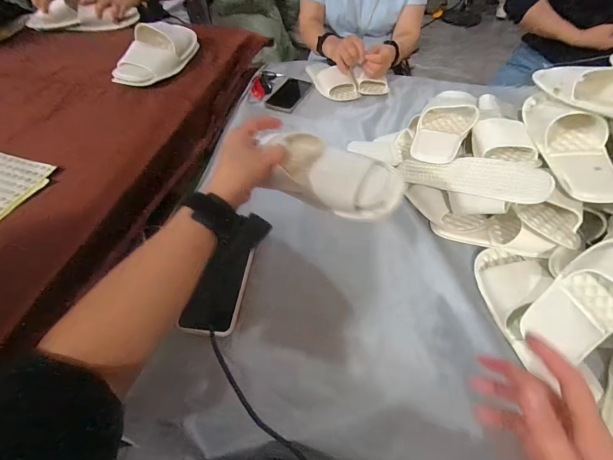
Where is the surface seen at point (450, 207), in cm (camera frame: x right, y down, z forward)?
(23.9, -3.7, 48.9)

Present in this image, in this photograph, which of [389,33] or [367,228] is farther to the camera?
[389,33]

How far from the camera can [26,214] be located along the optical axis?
42.0cm

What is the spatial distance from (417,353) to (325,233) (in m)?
0.239

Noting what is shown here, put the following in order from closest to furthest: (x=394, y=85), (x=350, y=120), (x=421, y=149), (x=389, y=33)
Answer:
(x=421, y=149) < (x=350, y=120) < (x=394, y=85) < (x=389, y=33)

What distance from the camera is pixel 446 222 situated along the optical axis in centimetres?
51.0

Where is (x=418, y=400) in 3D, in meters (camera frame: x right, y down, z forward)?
(0.138, 0.210, 0.364)

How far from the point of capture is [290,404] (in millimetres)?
360

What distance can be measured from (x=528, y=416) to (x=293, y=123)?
2.129 feet

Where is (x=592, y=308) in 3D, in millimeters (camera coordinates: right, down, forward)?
(375, 102, 387)

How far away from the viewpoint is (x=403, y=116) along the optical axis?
0.754 m

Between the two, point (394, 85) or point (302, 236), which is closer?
point (302, 236)

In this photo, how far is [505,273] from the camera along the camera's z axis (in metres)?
0.452

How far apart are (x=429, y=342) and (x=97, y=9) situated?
107.1cm

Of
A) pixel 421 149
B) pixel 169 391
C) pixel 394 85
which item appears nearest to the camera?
pixel 169 391

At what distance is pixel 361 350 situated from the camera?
1.350 feet

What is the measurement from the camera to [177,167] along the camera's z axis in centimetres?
54.5

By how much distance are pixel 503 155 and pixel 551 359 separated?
38.9 centimetres

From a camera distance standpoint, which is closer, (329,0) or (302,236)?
(302,236)

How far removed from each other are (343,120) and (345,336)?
52.4cm

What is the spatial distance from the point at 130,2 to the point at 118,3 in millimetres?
48

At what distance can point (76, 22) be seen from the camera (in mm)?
748

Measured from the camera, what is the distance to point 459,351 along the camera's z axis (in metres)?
0.396
